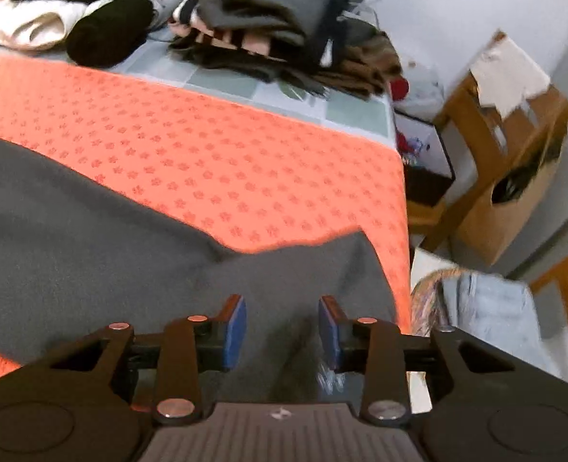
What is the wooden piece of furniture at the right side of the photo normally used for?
Sitting on
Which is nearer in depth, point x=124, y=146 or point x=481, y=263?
Point x=124, y=146
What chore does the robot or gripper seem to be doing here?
Folding laundry
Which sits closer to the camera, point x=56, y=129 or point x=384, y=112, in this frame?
Point x=56, y=129
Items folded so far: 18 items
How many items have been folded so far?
18 items
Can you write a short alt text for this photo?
A gripper with blue fingertips reaches over a dark grey cloth spread on an orange surface.
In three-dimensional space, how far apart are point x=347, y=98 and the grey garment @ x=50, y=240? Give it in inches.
About 17.6 in
